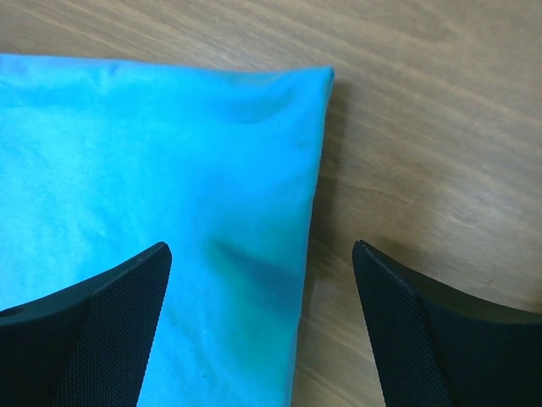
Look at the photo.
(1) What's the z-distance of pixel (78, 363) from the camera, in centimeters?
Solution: 8.0 cm.
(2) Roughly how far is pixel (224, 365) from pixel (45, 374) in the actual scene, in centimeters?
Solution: 11.7 cm.
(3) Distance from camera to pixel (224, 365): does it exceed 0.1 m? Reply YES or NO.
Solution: YES.
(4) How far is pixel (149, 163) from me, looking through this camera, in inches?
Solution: 7.2 in.
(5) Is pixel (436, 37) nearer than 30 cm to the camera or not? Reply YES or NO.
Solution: YES.
